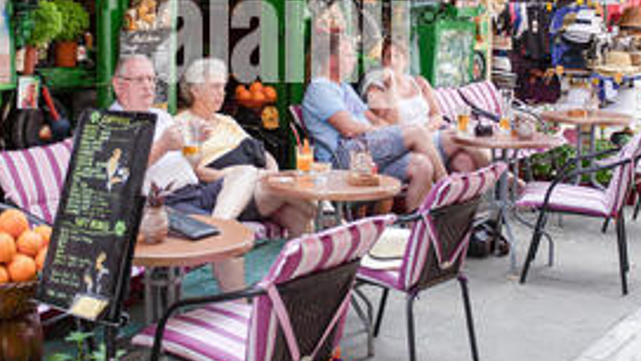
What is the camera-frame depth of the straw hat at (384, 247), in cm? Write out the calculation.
Edges: (406, 228), (375, 269)
Real span parallel to the image plane ≈ 25.6 cm
Apparent span = √((406 − 375)² + (269 − 228)²) = 51 px
Focal length ≈ 900 px
Depth = focal length × real span ÷ apparent span = 900 × 25.6 ÷ 51 = 451.8 cm
